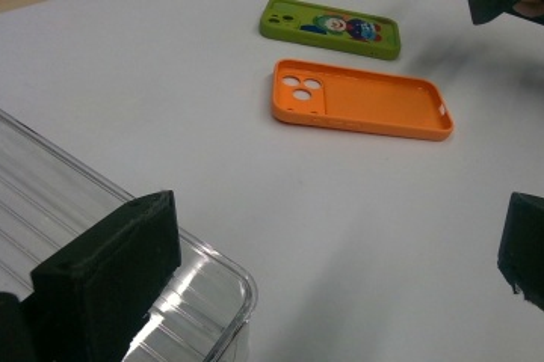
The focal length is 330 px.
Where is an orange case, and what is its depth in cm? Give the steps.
Pixel: (327, 95)
Endpoints: (273, 89), (446, 111)
Apparent size = √((446 - 273)² + (111 - 89)²) = 174 px
Physical size ≈ 15.5 cm
Distance from the camera = focal length · physical size / apparent size = 330 · 15.5 / 174 = 29.4 cm
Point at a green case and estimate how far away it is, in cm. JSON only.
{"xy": [304, 23], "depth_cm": 35.2}
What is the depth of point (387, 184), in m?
0.237
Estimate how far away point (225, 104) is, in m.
0.266
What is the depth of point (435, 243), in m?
0.211
